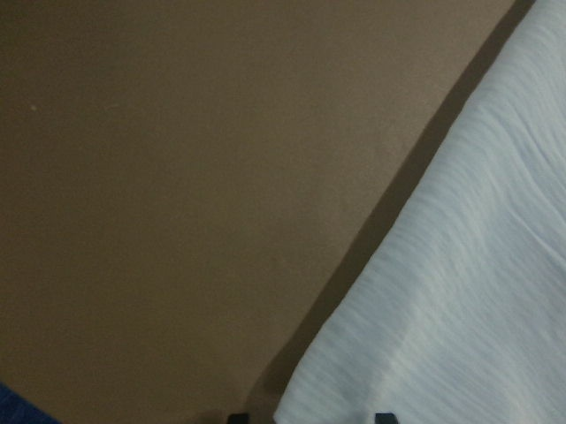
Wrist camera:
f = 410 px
Estimate the true distance between pixel (78, 397) and pixel (68, 192). Answer in cm. 7.1 cm
What distance separates pixel (231, 388) from pixel (37, 127) (cm)? 11.7 cm
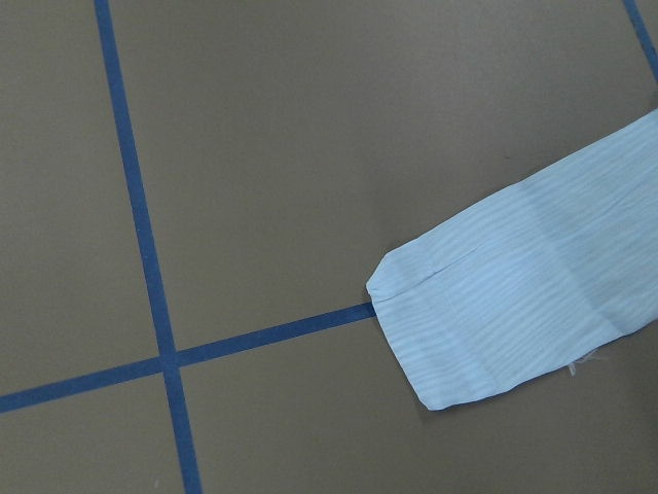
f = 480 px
Estimate the true distance between pixel (461, 235) and pixel (634, 200). Answer in cm. 13.4 cm
What distance separates pixel (592, 110) from pixel (231, 477) (cm)? 35.9 cm
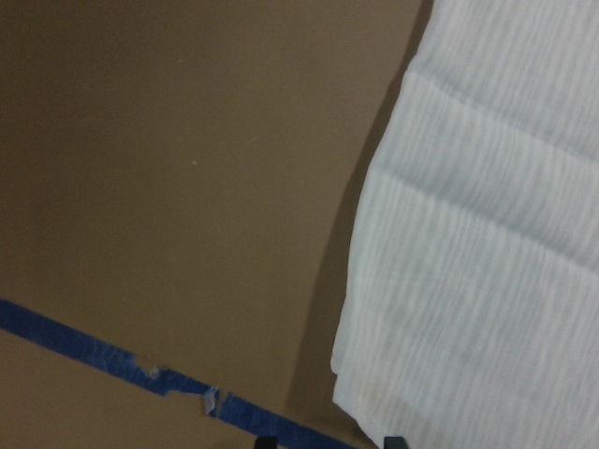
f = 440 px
Estimate the true distance between pixel (529, 328) and pixel (270, 18). Answer in cm. 16.8 cm
What distance separates pixel (558, 130) from pixel (165, 384) (cm)? 19.4 cm
